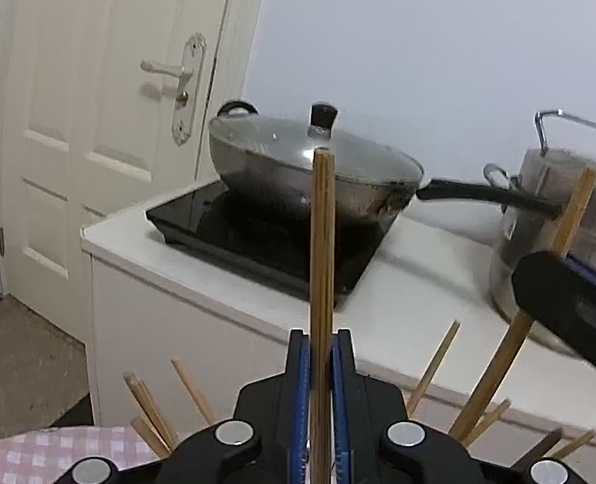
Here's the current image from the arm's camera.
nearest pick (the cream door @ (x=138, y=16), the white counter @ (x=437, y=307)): the white counter
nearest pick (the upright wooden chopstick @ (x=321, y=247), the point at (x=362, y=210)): the upright wooden chopstick @ (x=321, y=247)
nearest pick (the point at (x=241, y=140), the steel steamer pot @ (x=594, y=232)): the steel steamer pot @ (x=594, y=232)
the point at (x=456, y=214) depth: 86.2 cm
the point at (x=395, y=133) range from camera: 85.4 cm
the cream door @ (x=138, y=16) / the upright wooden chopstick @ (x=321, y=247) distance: 108.1 cm
